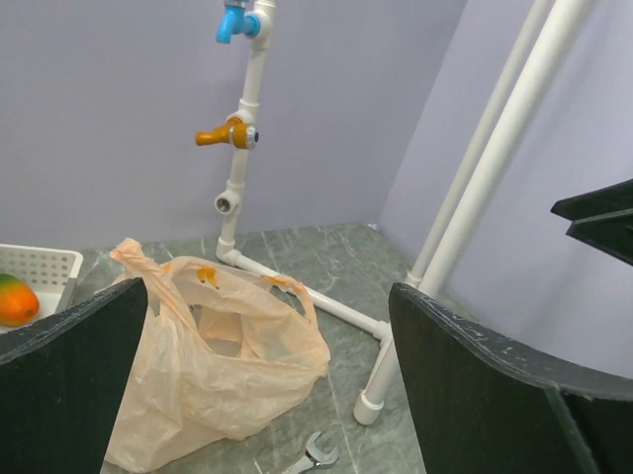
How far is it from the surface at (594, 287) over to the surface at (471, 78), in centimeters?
49.6
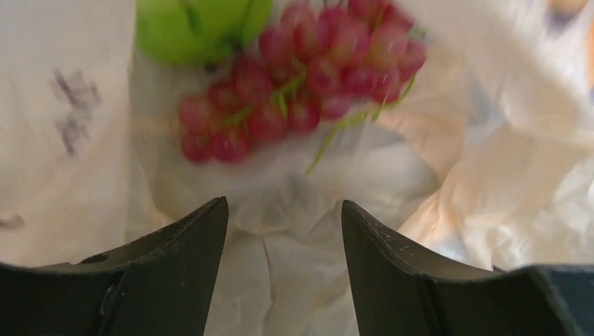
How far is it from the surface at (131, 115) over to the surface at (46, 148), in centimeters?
4.1
